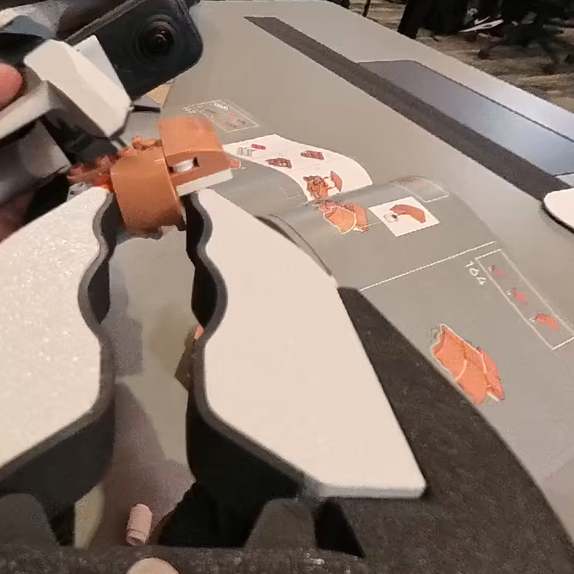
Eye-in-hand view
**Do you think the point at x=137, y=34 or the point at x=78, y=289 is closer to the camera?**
The point at x=78, y=289, by the look of it.

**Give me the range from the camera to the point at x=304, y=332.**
Its depth is about 9.0 centimetres.

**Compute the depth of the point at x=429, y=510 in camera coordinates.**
I'd estimate 7.1 centimetres.

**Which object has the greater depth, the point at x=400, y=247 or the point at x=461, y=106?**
That's the point at x=461, y=106.

